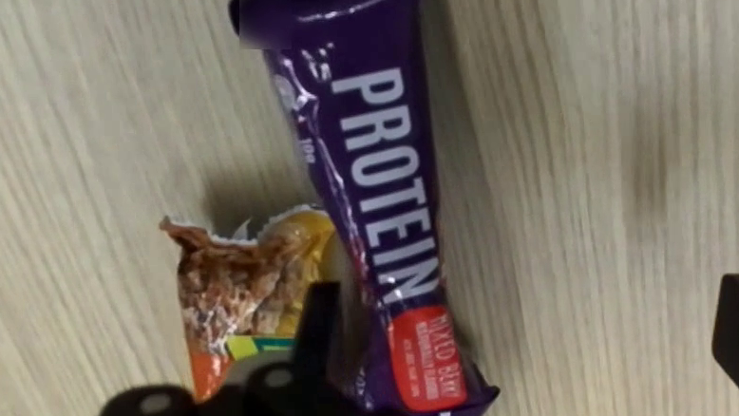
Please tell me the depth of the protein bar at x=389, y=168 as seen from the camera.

Somewhere near 16.6 centimeters.

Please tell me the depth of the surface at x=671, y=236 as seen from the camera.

Somewhere near 19.2 centimeters.

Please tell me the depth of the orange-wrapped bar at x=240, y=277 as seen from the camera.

Somewhere near 18.9 centimeters.

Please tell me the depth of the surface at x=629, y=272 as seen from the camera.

Somewhere near 19.8 centimeters.

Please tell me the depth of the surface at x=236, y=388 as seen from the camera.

Somewhere near 11.8 centimeters.

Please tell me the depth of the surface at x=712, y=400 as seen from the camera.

Somewhere near 21.0 centimeters.

